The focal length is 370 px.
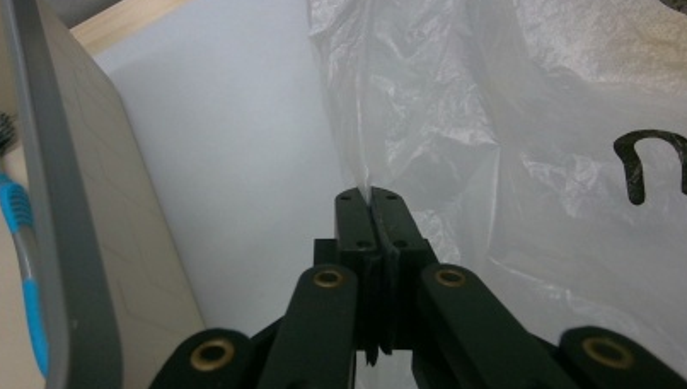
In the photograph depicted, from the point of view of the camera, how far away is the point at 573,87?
0.176 meters

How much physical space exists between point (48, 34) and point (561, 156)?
232 millimetres

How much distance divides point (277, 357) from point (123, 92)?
0.249 m

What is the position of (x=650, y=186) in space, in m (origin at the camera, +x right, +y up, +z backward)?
(0.123, 0.003, -0.150)

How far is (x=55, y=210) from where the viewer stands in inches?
3.45

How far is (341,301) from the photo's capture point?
0.214 ft

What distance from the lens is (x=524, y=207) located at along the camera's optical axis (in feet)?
0.502

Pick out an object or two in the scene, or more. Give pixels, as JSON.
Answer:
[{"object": "film", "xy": [369, 171]}]

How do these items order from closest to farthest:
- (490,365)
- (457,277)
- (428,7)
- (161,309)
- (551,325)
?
(490,365) < (457,277) < (161,309) < (551,325) < (428,7)

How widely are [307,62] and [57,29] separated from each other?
12.8cm

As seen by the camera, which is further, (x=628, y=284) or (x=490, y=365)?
(x=628, y=284)

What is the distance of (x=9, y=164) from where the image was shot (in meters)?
0.220

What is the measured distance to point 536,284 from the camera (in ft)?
0.424

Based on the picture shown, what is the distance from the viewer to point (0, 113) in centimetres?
23.2

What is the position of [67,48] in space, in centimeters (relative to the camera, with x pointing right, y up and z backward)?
(-13.8, 7.3, -18.0)

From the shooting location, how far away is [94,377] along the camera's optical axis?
7.1cm

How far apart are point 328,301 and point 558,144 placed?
5.75 inches

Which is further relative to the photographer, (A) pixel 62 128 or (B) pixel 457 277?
(A) pixel 62 128
